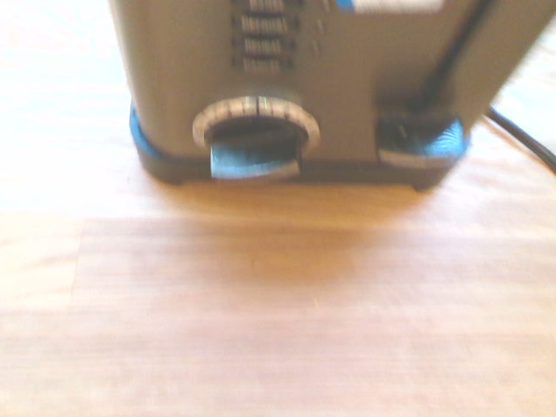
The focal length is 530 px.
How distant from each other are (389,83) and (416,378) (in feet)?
0.450

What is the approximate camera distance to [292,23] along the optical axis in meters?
0.192

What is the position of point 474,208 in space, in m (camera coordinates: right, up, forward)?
(0.109, 0.000, 0.297)

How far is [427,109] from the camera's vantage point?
0.789ft

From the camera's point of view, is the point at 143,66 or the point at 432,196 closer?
the point at 143,66

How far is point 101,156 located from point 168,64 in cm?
10.6

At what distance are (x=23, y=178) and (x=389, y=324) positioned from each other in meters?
0.206

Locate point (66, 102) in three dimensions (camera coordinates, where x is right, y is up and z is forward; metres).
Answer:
(-0.121, 0.061, 0.307)

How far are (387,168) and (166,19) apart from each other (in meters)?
0.144

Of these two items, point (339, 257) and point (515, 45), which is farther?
point (339, 257)

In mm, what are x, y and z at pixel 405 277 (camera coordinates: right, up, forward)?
(66, -36, 276)

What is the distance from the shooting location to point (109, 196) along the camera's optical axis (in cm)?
28.5

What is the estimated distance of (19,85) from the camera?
30.8 centimetres

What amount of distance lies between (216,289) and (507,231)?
0.161 metres

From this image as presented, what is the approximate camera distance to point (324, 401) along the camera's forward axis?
0.801 feet

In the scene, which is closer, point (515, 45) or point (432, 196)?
point (515, 45)

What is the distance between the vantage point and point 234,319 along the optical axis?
0.258 m

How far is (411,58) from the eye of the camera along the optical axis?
0.211 m

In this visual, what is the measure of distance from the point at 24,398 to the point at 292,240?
0.143 m

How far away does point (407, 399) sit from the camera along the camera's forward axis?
24.7cm

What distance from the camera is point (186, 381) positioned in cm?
24.3
